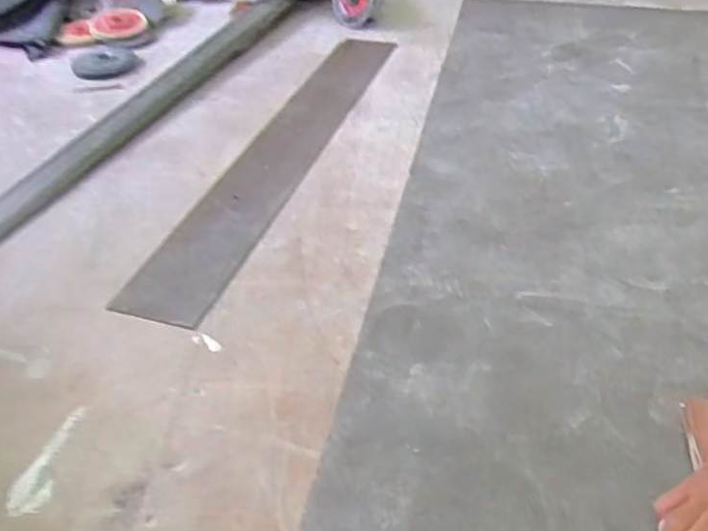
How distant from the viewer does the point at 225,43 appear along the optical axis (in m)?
1.023

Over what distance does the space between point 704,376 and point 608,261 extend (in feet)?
0.509

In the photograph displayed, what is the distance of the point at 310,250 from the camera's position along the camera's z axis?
69.3cm

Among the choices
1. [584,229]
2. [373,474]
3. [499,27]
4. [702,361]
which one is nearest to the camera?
[373,474]

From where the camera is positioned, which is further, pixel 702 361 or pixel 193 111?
pixel 193 111

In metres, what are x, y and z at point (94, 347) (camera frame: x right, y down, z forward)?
(-0.228, 0.072, 0.594)

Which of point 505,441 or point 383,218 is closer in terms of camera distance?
point 505,441

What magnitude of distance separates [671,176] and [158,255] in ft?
1.955

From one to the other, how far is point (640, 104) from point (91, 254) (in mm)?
740

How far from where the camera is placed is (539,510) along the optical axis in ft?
1.552

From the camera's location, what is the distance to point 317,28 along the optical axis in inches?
43.92

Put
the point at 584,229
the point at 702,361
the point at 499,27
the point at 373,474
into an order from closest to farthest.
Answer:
the point at 373,474
the point at 702,361
the point at 584,229
the point at 499,27

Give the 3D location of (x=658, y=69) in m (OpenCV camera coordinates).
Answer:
(0.463, -0.299, 1.009)

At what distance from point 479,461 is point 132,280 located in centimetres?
36.9

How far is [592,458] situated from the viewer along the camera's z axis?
50.5cm

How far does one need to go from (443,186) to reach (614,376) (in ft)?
1.007

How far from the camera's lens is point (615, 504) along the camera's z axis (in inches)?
18.64

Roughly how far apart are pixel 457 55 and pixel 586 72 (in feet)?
0.643

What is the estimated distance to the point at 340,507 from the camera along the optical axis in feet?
1.566

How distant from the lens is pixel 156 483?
1.625 feet

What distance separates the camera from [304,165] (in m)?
0.817

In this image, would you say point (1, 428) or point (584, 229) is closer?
point (1, 428)

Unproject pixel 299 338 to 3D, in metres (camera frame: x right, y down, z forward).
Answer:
(-0.049, 0.065, 0.605)
